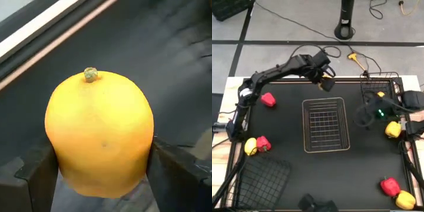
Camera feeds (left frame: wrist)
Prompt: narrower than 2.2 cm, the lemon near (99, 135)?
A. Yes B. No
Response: B

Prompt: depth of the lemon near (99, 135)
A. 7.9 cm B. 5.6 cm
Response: A

